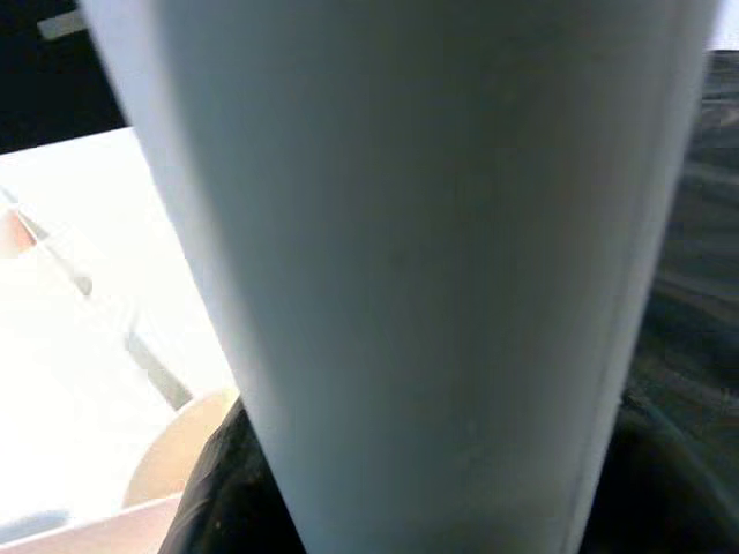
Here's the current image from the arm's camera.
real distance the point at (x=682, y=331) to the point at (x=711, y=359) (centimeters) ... 1.8
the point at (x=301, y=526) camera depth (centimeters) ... 6.2
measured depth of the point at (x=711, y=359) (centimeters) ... 20.0
